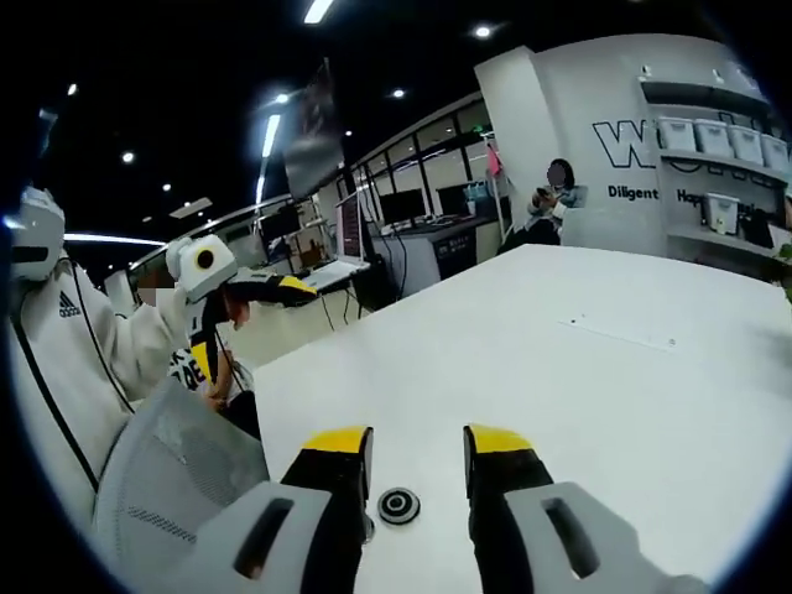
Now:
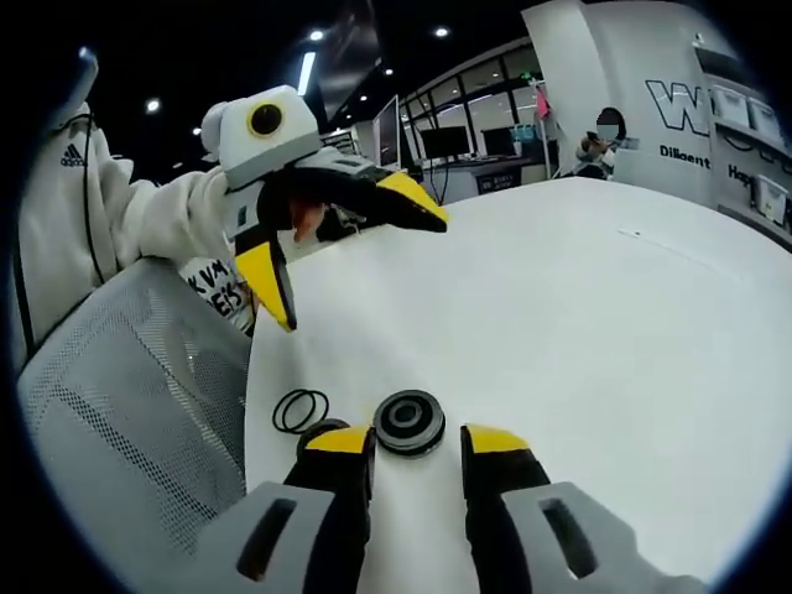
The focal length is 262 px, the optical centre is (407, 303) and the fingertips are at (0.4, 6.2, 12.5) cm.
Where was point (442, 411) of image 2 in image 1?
[418, 499]
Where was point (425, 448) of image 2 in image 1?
[409, 519]
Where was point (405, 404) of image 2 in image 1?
[395, 497]
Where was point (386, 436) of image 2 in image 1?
[384, 513]
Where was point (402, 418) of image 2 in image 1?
[394, 505]
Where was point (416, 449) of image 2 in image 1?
[404, 521]
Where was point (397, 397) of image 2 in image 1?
[390, 492]
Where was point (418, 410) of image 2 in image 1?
[403, 500]
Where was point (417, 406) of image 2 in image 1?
[403, 498]
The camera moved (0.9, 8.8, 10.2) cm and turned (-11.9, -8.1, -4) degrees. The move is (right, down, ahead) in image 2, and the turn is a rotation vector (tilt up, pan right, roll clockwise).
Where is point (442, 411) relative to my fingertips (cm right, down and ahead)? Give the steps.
Same point in image 1: (418, 499)
Lens distortion: too large to triangulate
Depth by eye ≈ 15.0 cm
Right of the camera ≈ 2.1 cm
Down from the camera ≈ 6.6 cm
From the fingertips = (right, down, depth) − fingertips = (2.1, 6.6, 15.0) − (0.4, 6.2, 12.5) = (1.7, 0.4, 2.5) cm
Between the fingers? no
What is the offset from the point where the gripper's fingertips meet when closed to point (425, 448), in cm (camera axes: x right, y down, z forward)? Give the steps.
Same point in image 1: (409, 519)
Lens distortion: too large to triangulate
Depth by eye ≈ 13.1 cm
Right of the camera ≈ 1.0 cm
Down from the camera ≈ 8.1 cm
From the fingertips = (right, down, depth) − fingertips = (1.0, 8.1, 13.1) − (0.4, 6.2, 12.5) = (0.6, 1.9, 0.6) cm
Between the fingers? no
